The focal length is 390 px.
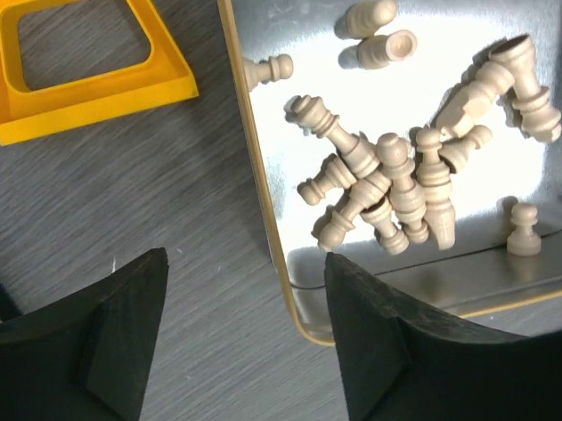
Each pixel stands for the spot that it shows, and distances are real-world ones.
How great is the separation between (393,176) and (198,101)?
103 mm

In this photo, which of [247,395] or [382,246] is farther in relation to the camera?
[247,395]

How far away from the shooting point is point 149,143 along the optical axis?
19.2 centimetres

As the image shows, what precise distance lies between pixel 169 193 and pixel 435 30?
15.8cm

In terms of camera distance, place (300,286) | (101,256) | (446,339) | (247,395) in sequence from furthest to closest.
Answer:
(247,395), (300,286), (101,256), (446,339)

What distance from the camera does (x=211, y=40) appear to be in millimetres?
183

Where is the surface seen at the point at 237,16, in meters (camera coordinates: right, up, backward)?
(-0.021, 0.092, -0.181)

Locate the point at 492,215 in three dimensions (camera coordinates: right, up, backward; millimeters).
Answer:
(122, -3, -232)

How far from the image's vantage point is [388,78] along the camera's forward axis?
7.85 inches

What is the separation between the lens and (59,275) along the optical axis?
0.205 metres

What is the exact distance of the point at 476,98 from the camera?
0.625 ft

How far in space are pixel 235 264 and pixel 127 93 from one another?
107 mm

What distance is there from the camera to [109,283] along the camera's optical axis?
0.336ft

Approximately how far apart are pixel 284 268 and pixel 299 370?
0.113 metres

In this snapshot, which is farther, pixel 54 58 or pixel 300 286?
pixel 300 286

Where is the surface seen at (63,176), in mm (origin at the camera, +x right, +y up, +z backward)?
(-112, 18, -190)

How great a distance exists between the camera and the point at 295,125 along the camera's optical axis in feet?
0.651

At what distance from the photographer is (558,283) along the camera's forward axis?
0.195 meters

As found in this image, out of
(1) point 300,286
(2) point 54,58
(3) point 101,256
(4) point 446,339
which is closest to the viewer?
(4) point 446,339

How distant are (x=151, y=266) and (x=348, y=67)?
13.8cm

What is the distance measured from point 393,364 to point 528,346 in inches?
1.55

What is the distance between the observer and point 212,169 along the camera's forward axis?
0.659 feet

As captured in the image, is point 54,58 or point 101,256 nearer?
point 54,58
